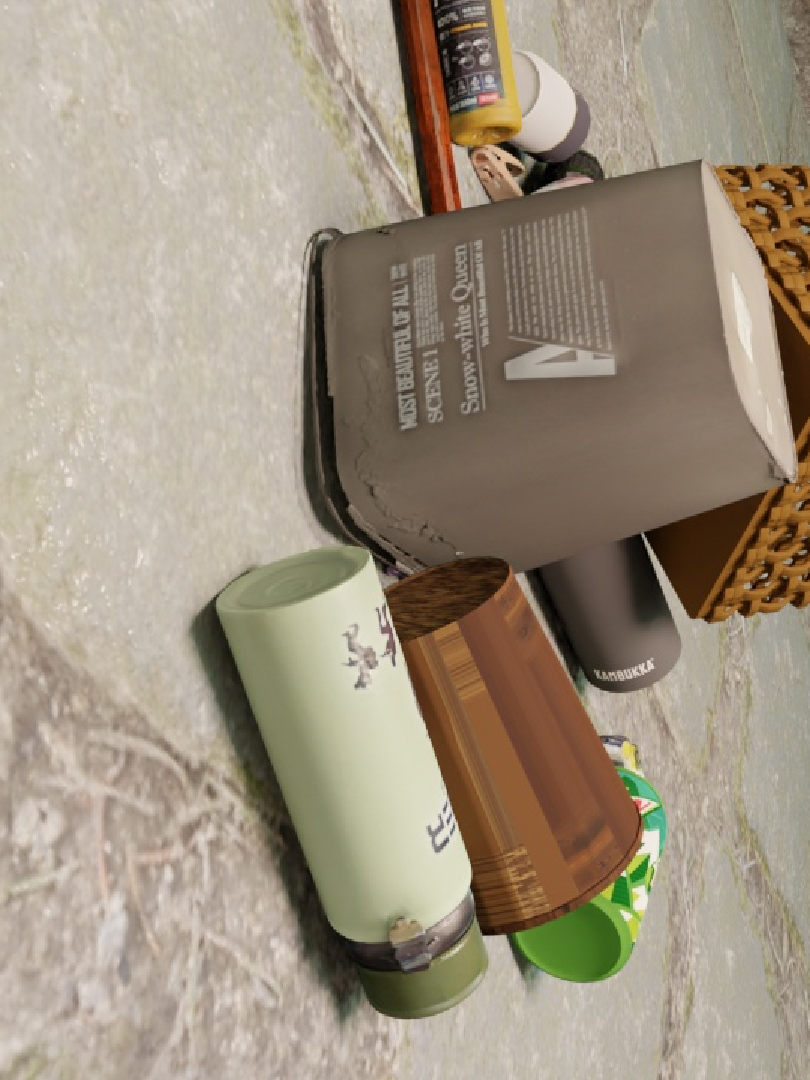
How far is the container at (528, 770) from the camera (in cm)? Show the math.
Edge pixels: (469, 558), (571, 911)
Physical size parallel to the image plane ≈ 20.1 cm
Size in the image = √((571 - 469)² + (911 - 558)²) = 367 px
Focal length ≈ 1380 px
Distance = focal length · physical size / size in the image = 1380 · 20.1 / 367 = 75.6 cm
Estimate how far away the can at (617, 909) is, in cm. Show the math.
Edge pixels: (656, 790), (541, 972)
Physical size parallel to the image plane ≈ 14.7 cm
Size in the image = √((656 - 541)² + (972 - 790)²) = 215 px
Distance = focal length · physical size / size in the image = 1380 · 14.7 / 215 = 94.4 cm
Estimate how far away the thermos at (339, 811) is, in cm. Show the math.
Edge pixels: (286, 558), (438, 1014)
Physical size parallel to the image plane ≈ 23.2 cm
Size in the image = √((438 - 286)² + (1014 - 558)²) = 481 px
Distance = focal length · physical size / size in the image = 1380 · 23.2 / 481 = 66.6 cm
